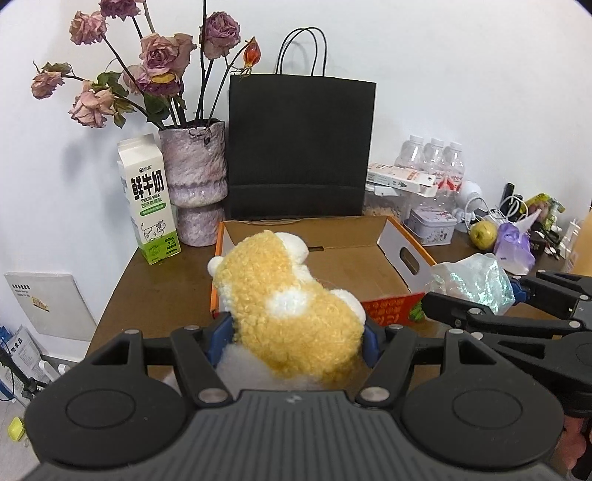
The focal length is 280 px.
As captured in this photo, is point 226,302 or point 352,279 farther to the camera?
point 352,279

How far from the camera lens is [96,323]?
0.776m

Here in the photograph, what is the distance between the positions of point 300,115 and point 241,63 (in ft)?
0.530

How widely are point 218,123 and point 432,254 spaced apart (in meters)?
0.504

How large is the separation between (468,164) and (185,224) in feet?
2.378

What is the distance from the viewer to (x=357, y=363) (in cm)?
11.0

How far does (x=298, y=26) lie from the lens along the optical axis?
42.5cm

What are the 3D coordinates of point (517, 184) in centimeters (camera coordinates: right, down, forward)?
(73.3, -20.6, 67.1)

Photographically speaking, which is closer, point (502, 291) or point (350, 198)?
point (502, 291)

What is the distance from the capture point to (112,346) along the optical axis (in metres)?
0.077

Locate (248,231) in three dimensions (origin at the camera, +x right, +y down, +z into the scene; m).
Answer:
(-0.085, -0.028, 0.500)

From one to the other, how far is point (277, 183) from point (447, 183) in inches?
16.61

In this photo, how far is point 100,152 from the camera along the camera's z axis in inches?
19.75

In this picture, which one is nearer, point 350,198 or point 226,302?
point 226,302

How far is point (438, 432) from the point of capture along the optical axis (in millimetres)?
42

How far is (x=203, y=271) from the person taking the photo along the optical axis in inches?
18.66

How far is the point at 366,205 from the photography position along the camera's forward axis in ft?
1.820
